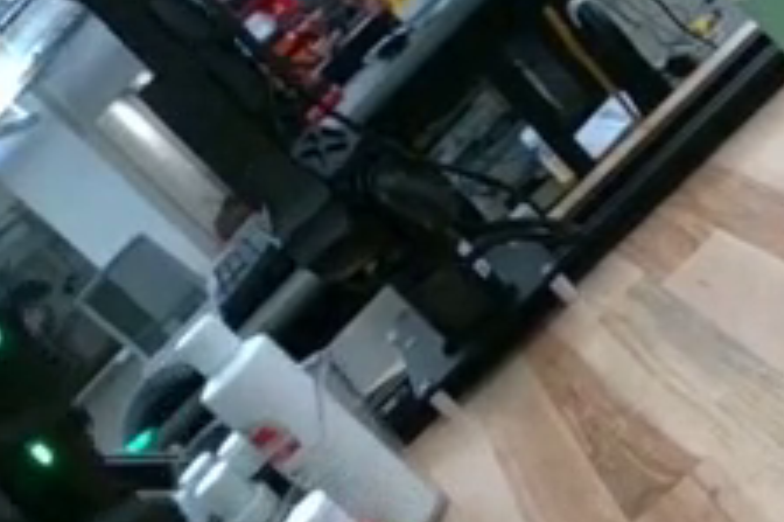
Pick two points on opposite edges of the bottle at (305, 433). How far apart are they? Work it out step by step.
Physical size ≈ 4.7 cm
Edges: (275, 468), (335, 400)
Size in pixels = √((335 - 275)² + (468 - 400)²) = 91 px
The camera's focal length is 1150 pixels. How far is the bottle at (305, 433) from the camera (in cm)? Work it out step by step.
Depth = focal length × physical size / size in pixels = 1150 × 4.7 / 91 = 59.4 cm
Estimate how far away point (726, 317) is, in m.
0.546
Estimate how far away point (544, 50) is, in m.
1.363
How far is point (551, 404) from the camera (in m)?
0.631
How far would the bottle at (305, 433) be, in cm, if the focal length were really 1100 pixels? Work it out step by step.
Depth = focal length × physical size / size in pixels = 1100 × 4.7 / 91 = 56.8 cm
